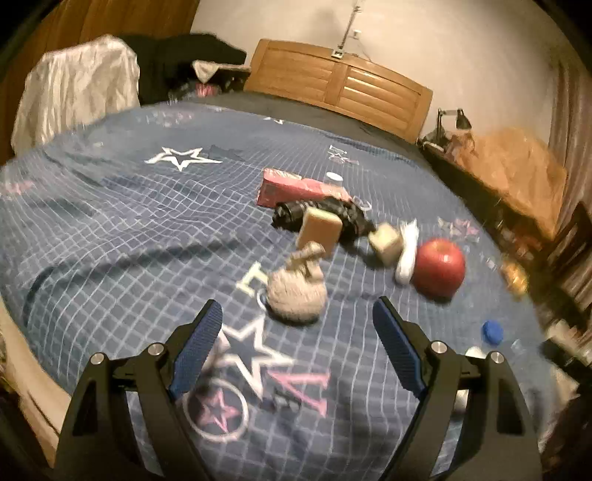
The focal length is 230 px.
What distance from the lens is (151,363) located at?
0.195 ft

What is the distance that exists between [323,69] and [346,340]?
1.891 m

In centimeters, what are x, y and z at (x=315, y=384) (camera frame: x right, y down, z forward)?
(1.1, 9.4, 13.1)

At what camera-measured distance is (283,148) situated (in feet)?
1.736

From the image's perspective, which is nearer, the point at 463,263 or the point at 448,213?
the point at 463,263

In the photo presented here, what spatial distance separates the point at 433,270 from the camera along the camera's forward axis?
23.7 centimetres

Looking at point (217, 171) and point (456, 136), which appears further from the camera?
point (456, 136)

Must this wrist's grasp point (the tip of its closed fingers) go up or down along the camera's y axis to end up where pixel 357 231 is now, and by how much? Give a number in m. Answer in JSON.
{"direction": "up", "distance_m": 0.050}

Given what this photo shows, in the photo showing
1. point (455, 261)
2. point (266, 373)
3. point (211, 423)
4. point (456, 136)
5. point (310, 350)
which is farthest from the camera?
point (456, 136)

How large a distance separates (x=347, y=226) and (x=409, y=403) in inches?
7.75

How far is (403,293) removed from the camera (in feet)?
0.774

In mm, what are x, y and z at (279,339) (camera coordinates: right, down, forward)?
(-14, 69, 154)

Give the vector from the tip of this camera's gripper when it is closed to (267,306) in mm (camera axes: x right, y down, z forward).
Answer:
(-25, 14, 43)

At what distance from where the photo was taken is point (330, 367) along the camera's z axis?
145mm

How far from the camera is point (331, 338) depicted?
0.550 feet

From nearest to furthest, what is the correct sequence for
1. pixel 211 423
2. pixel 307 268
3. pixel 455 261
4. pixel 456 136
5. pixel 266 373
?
pixel 211 423, pixel 266 373, pixel 307 268, pixel 455 261, pixel 456 136

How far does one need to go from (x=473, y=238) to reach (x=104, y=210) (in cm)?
68.9

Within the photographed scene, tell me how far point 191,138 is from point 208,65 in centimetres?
121.0

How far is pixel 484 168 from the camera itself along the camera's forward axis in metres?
1.075

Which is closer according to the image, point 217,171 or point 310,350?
point 310,350

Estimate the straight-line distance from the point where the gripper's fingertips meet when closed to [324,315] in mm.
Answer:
64

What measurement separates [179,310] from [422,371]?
0.156 m

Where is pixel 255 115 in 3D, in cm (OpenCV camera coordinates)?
(-17.8, -52.7, 81.9)

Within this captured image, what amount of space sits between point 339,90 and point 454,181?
1.083 metres

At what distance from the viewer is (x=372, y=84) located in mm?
1371

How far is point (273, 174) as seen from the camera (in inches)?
11.40

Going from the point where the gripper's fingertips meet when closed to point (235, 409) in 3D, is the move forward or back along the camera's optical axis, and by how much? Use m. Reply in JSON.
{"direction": "back", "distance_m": 0.026}
